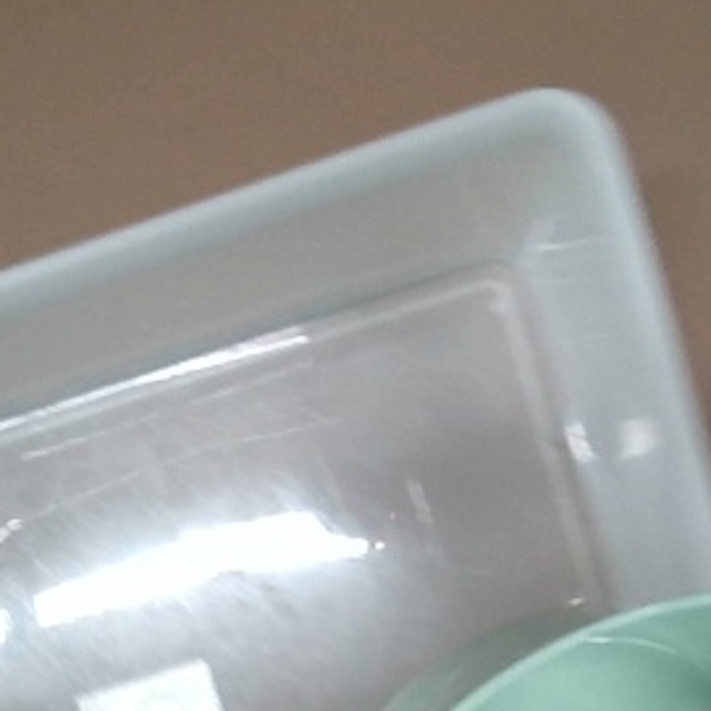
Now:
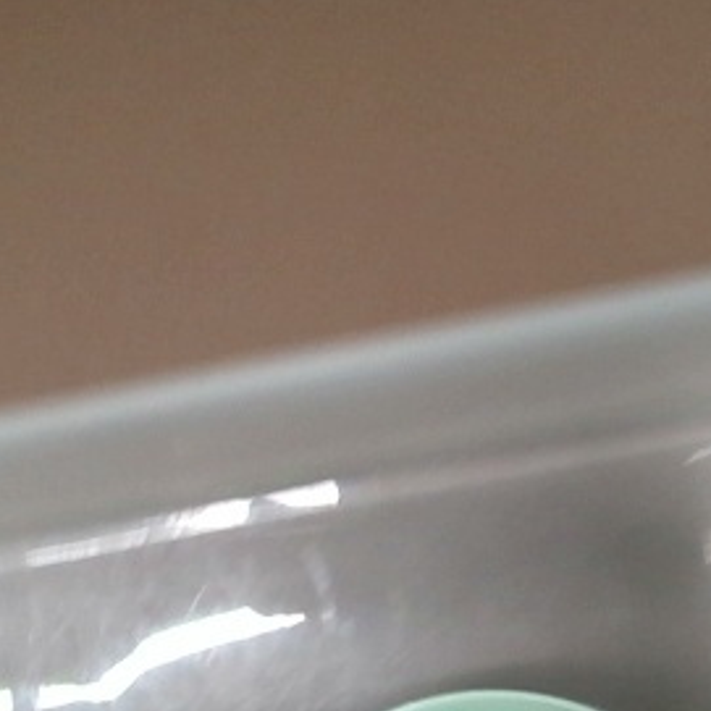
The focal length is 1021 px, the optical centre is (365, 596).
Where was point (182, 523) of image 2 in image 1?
[41, 417]
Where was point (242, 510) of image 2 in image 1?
[88, 400]
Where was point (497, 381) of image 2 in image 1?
[223, 258]
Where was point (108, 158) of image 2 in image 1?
out of view
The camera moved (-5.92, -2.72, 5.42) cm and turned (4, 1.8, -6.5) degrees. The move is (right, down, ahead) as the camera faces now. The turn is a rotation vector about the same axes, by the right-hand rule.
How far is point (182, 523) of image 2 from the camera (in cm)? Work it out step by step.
Match in image 1: (41, 417)
Lens distortion: small
With the camera's turn undone = (41, 417) rotated by (-4, -1.8, 6.5) degrees = (28, 451)
Shift in x = 28 - 182 = -154 px
Pixels from centre = 28 - 365 = -337 px
Depth = (focal length * move right - pixels from centre * move ahead) / shift = (1021 * (-5.92) - (-337) * 5.42) / (-154) = (-6044.32 - (-1826.54)) / (-154) = -4217.78 / (-154) = 27.4 cm
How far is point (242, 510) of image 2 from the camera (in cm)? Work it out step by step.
Match in image 1: (88, 400)
Lens distortion: small
With the camera's turn undone = (88, 400) rotated by (-4, -1.8, 6.5) degrees = (77, 440)
Shift in x = 77 - 242 = -165 px
Pixels from centre = 77 - 365 = -288 px
Depth = (focal length * move right - pixels from centre * move ahead) / shift = (1021 * (-5.92) - (-288) * 5.42) / (-165) = (-6044.32 - (-1560.96)) / (-165) = -4483.36 / (-165) = 27.2 cm
